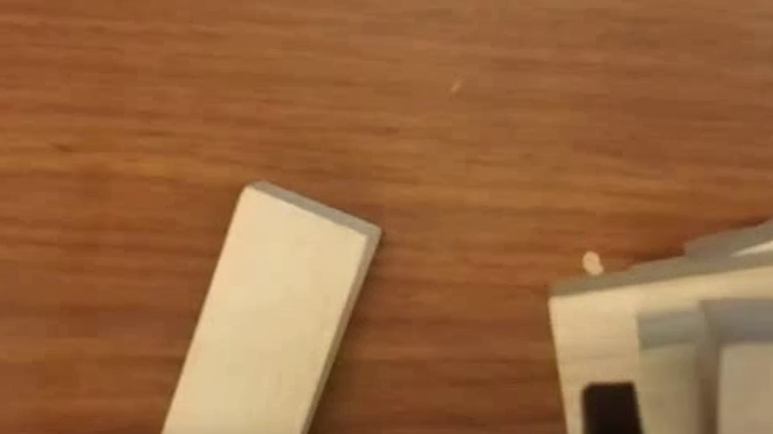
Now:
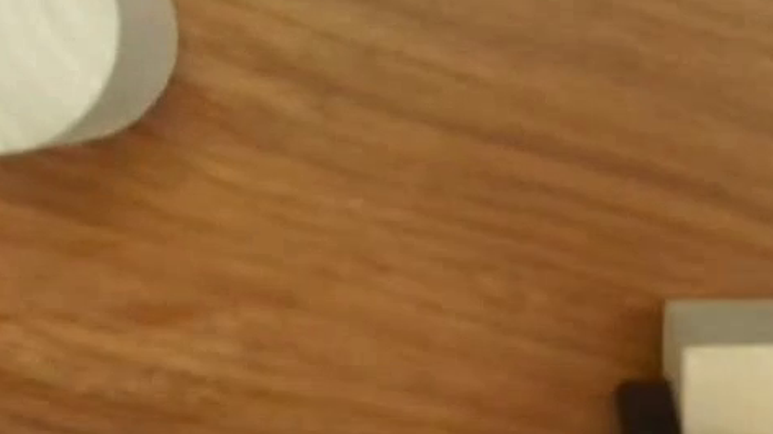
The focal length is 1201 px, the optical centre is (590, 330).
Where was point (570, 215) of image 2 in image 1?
out of view
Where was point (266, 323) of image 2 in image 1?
out of view
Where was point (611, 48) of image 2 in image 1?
out of view
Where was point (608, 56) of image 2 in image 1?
out of view
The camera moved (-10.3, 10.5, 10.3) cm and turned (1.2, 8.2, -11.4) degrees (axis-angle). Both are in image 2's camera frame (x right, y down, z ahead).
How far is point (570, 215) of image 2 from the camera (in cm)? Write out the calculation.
Match in image 1: out of view, so can't triangulate
Estimated depth ≈ 16.8 cm
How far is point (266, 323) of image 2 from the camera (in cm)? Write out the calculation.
Match in image 1: out of view, so can't triangulate
Estimated depth ≈ 16.8 cm
